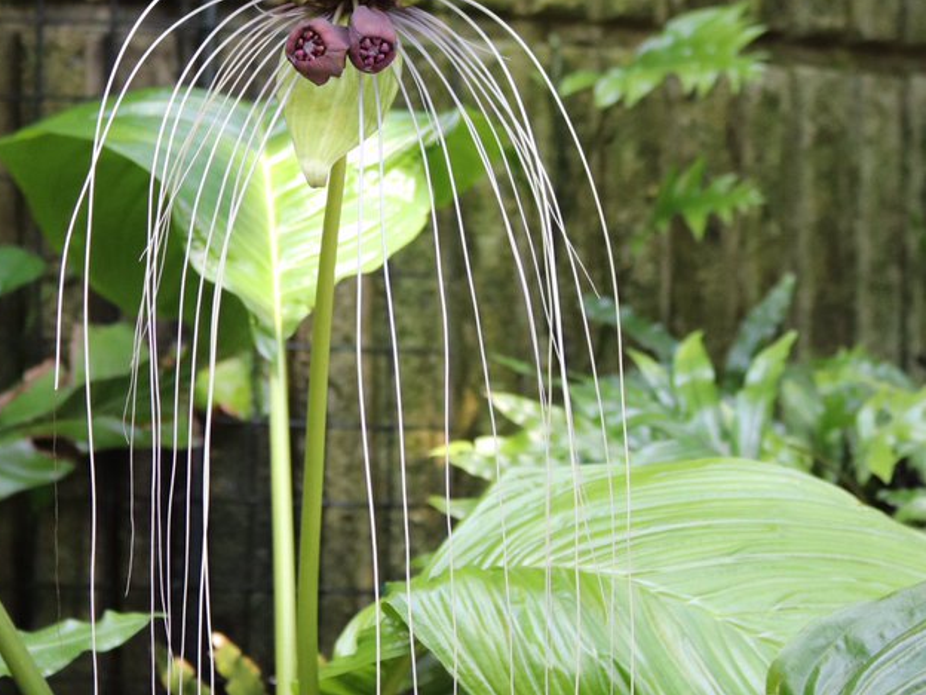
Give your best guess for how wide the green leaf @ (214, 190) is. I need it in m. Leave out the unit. 0.14
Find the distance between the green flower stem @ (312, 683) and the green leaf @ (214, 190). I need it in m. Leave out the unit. 0.40
